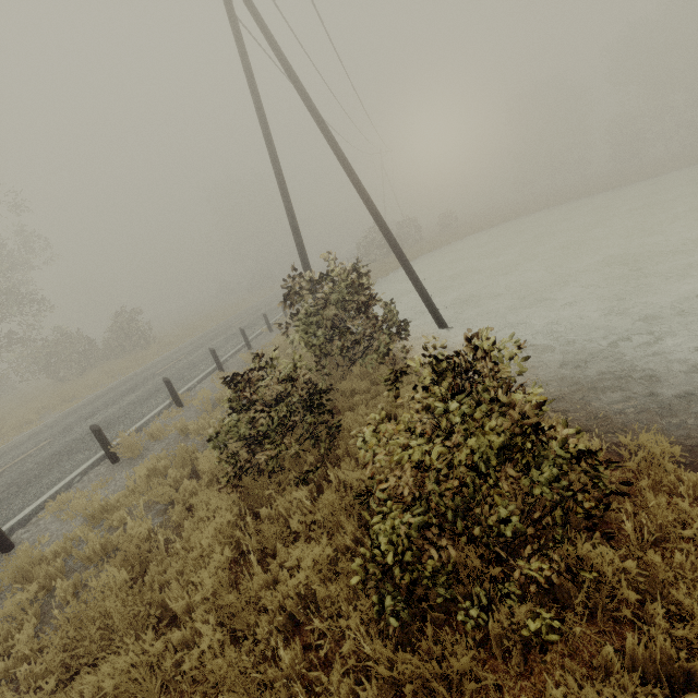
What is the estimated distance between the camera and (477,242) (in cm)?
2770

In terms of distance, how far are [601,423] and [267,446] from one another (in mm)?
4635

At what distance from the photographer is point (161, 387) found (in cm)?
1315

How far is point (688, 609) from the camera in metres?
2.45

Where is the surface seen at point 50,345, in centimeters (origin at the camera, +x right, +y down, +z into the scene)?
(-1916, -25, 2242)

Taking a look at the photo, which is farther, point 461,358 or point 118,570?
point 118,570

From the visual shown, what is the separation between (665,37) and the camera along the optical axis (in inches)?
1332

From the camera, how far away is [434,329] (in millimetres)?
10953

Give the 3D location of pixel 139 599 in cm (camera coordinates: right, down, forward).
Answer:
(-239, 285, 398)

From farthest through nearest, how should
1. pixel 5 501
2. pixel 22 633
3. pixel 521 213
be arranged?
pixel 521 213 → pixel 5 501 → pixel 22 633

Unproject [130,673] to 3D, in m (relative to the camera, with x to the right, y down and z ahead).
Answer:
(-2.12, 3.14, 3.38)

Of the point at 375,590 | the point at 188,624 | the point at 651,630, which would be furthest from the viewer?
the point at 188,624

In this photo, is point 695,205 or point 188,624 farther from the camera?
point 695,205

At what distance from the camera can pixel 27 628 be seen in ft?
13.4

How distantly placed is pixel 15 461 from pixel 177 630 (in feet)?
33.5

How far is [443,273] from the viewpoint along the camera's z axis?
20.0 meters

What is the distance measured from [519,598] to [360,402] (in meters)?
4.64

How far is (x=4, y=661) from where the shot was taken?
13.3ft

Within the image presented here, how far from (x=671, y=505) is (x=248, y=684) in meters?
4.30

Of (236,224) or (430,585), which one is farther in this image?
(236,224)
